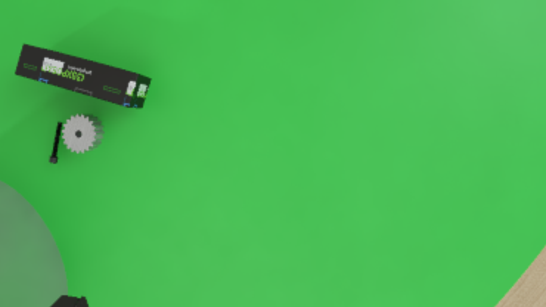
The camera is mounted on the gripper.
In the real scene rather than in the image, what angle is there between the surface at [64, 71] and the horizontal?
~0 degrees
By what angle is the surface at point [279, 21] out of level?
~0 degrees
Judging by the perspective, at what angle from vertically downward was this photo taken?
~7 degrees
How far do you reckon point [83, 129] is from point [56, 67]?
~5.3 cm
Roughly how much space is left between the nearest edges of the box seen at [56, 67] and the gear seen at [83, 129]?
~1.7 cm
